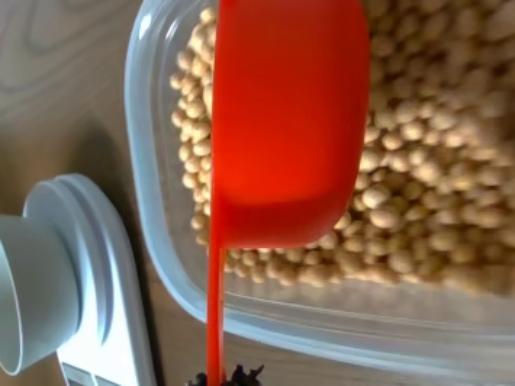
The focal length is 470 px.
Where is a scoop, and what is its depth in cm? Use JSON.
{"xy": [290, 96], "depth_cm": 9.0}
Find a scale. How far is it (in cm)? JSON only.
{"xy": [103, 356], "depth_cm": 36.2}
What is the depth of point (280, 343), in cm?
13.4
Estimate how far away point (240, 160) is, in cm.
9.2
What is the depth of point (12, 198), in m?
0.55
